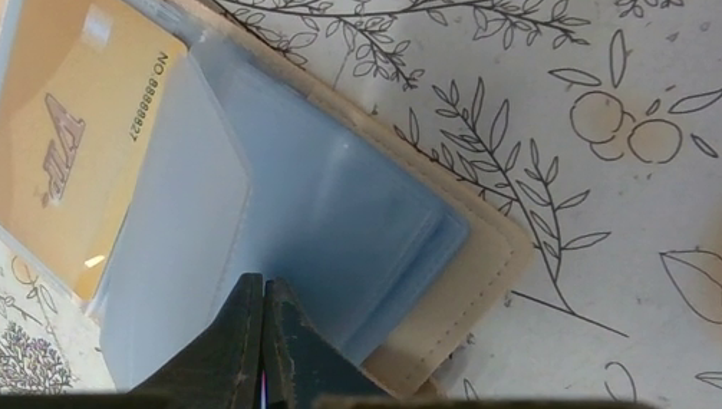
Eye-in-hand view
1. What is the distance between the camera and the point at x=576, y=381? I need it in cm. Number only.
13.5
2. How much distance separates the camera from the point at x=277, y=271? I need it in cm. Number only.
14.1
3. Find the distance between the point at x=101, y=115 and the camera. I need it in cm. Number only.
15.9
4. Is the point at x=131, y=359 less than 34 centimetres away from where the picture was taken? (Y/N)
Y
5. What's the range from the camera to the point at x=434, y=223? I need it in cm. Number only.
13.2
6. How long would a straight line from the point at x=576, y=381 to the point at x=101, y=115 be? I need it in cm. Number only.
13.1
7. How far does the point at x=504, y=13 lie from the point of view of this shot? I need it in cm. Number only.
12.2
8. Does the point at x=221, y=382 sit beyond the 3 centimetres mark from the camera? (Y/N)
Y
